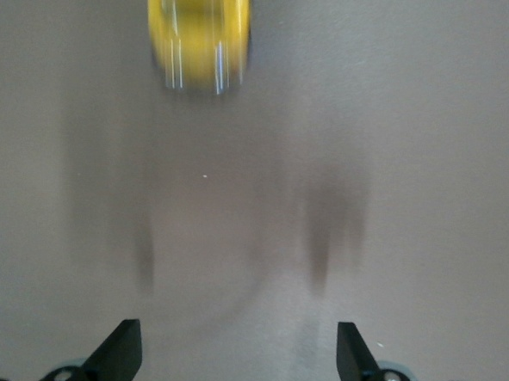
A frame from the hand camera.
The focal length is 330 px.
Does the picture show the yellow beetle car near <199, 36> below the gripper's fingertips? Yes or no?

No.

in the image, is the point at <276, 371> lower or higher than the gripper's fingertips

Lower.

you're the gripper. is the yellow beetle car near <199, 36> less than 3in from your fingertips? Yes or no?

No.

